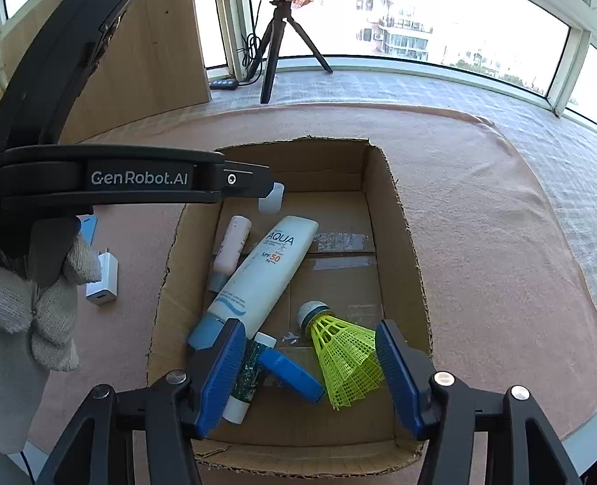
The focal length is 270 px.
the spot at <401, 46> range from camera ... 47.9 centimetres.
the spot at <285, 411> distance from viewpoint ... 17.3 centimetres.
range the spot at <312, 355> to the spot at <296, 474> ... 9.7 centimetres.
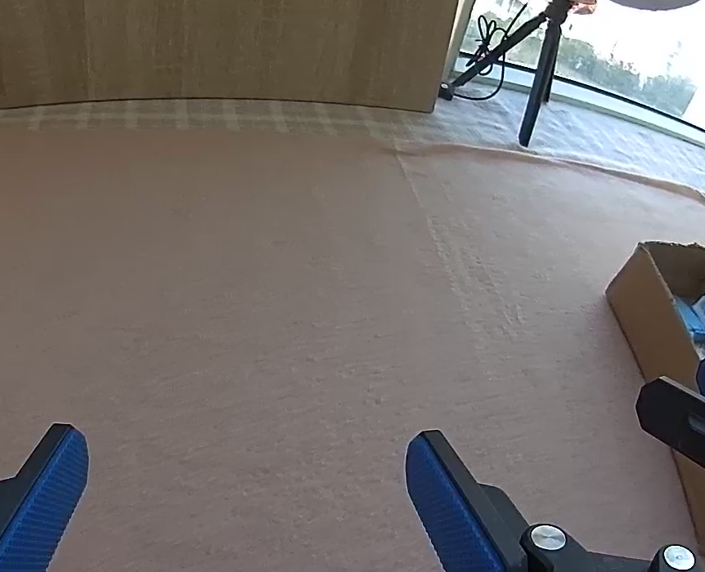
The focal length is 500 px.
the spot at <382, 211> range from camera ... 41.5 centimetres.
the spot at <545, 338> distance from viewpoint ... 37.0 centimetres.
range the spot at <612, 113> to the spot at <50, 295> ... 87.3 centimetres.
